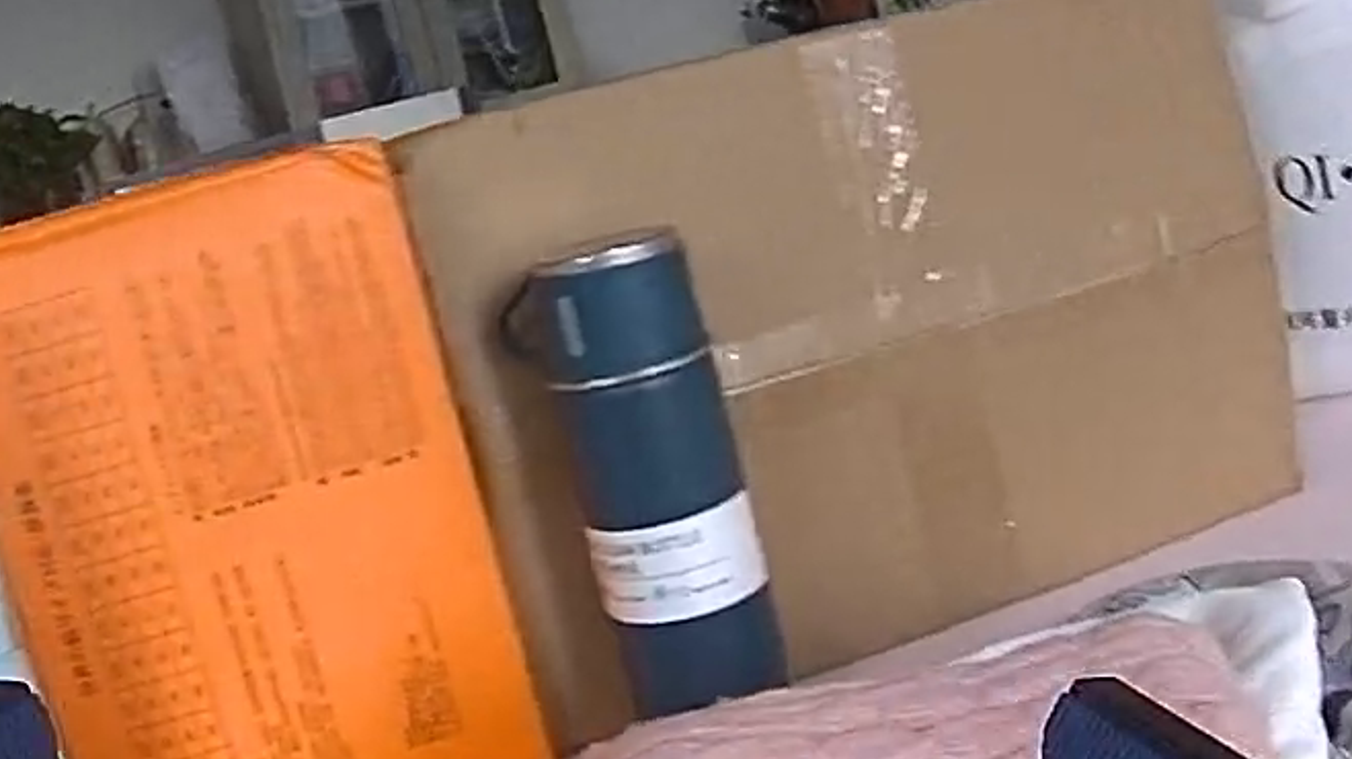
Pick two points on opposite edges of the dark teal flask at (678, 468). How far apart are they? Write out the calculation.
Real span ≈ 6.4 cm
Opposite edges: (576, 497), (738, 452)
Span in pixels = √((738 - 576)² + (497 - 452)²) = 168 px
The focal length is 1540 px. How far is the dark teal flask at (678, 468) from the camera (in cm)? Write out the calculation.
Distance from the camera = focal length × real span / span in pixels = 1540 × 6.4 / 168 = 58.7 cm
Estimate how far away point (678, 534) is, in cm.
57.0
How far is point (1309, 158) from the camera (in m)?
0.761
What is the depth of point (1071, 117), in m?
0.674
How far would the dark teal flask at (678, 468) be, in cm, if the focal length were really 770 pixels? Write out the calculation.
Distance from the camera = focal length × real span / span in pixels = 770 × 6.4 / 168 = 29.3 cm
